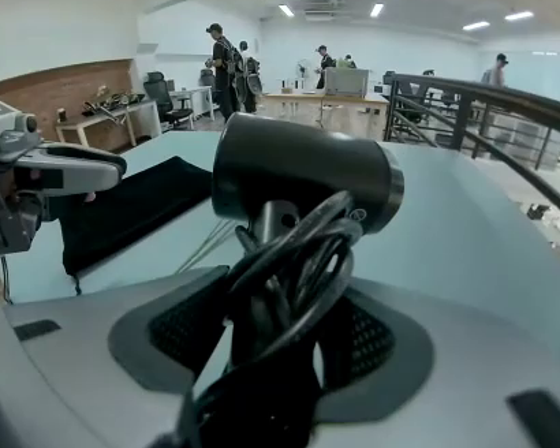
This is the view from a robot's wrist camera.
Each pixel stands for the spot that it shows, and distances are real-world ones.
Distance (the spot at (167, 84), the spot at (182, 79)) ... 0.603 metres
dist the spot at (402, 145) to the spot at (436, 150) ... 0.125 metres
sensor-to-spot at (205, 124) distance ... 3.539 metres
